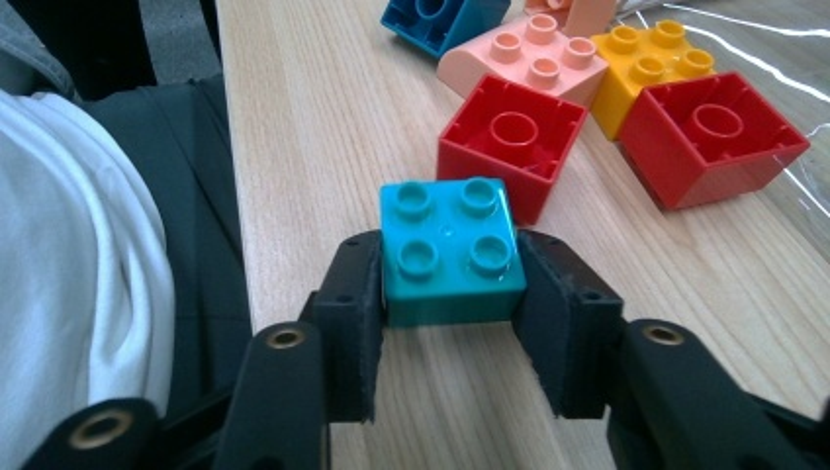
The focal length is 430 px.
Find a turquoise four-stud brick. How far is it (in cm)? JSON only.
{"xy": [449, 253], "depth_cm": 8.6}
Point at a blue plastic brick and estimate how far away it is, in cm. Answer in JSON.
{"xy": [443, 20], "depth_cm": 15.5}
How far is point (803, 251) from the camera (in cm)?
12.0
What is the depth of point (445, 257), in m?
0.086
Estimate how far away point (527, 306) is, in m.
0.084
